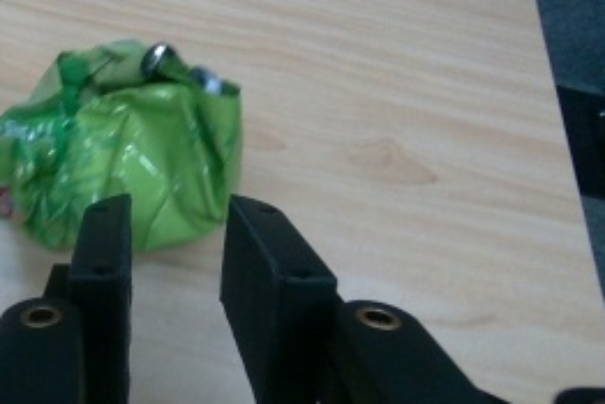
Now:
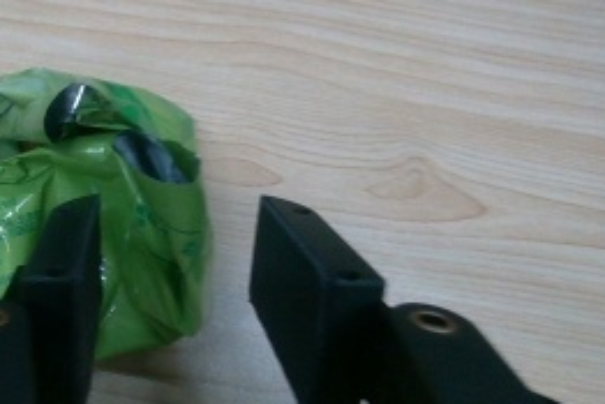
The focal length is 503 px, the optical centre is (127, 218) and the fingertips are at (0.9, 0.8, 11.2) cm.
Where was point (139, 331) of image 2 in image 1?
[182, 225]
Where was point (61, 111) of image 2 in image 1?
[149, 61]
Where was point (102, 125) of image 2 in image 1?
[174, 74]
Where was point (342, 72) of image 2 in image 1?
[336, 77]
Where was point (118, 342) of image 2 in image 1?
[165, 236]
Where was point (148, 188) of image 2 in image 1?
[203, 111]
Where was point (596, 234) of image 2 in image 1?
[516, 201]
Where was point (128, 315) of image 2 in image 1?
[177, 211]
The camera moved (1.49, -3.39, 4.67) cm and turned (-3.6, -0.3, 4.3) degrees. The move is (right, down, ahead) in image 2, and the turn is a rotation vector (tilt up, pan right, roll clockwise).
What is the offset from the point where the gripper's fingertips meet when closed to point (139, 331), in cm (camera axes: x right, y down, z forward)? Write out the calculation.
In image 1: (182, 225)
Lens distortion: small
With the camera's turn undone = (182, 225) rotated by (3.6, 0.3, -4.3) degrees = (184, 189)
Parallax in y = 189 − 331 = -142 px
Pixels from centre = 189 − 218 = -29 px
Depth = (focal length × move down − pixels from centre × move ahead) ÷ parallax = (503 × (-3.39) − (-29) × 4.67) ÷ (-142) = (-1705.17 − (-135.43)) ÷ (-142) = -1569.74 ÷ (-142) = 11.1 cm
Right of the camera = (x − centre x) × depth ÷ focal length = (139 − 127) × 11.1 ÷ 503 = 0.3 cm
Down from the camera = (y − centre y) × depth ÷ focal length = (331 − 218) × 11.1 ÷ 503 = 2.5 cm
Offset = (right, down, depth) − fingertips = (0.3, 2.5, 11.1) − (0.9, 0.8, 11.2) = (-0.6, 1.7, -0.1) cm
Between the fingers? maybe
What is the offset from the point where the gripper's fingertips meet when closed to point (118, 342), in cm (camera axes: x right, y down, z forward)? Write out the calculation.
In image 1: (165, 236)
Lens distortion: small
With the camera's turn undone = (165, 236) rotated by (3.6, 0.3, -4.3) degrees = (168, 201)
Parallax in y = 201 − 342 = -141 px
Pixels from centre = 201 − 218 = -17 px
Depth = (focal length × move down − pixels from centre × move ahead) ÷ parallax = (503 × (-3.39) − (-17) × 4.67) ÷ (-141) = (-1705.17 − (-79.39)) ÷ (-141) = -1625.78 ÷ (-141) = 11.5 cm
Right of the camera = (x − centre x) × depth ÷ focal length = (118 − 127) × 11.5 ÷ 503 = -0.2 cm
Down from the camera = (y − centre y) × depth ÷ focal length = (342 − 218) × 11.5 ÷ 503 = 2.8 cm
Offset = (right, down, depth) − fingertips = (-0.2, 2.8, 11.5) − (0.9, 0.8, 11.2) = (-1.1, 2.0, 0.3) cm
Between the fingers? no
